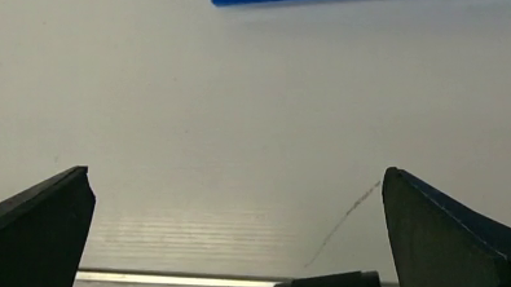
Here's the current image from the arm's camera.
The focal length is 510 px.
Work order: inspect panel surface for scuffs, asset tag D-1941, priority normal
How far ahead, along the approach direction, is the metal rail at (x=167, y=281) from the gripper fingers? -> 97 mm
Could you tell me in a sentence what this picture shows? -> Two dark gripper fingers reach in from the sides over a pale, smooth surface with a thin dark streak on it, a strip of something blue at the top edge, and a shiny strip and a black object along the bottom.
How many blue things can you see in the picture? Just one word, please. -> One
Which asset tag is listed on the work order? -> Asset tag D-1941
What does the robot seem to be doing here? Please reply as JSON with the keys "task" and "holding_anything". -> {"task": "unclear, the open gripper is over a mostly bare pale surface", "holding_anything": false}
